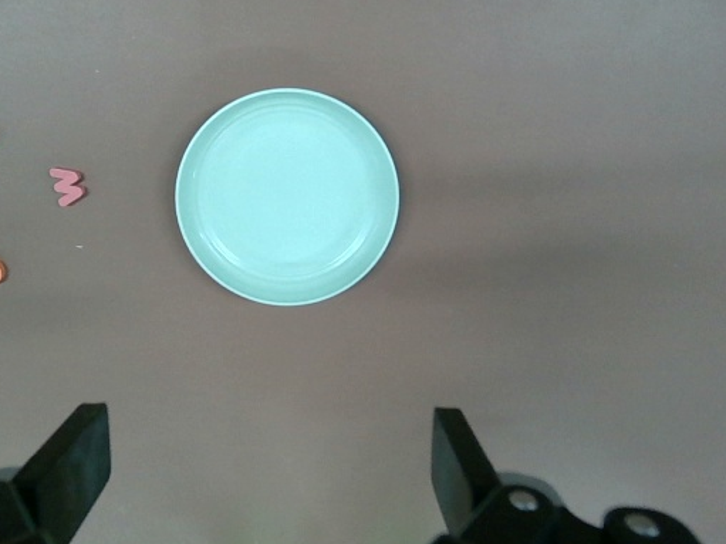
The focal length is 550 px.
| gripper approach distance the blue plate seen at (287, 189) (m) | 0.352 |
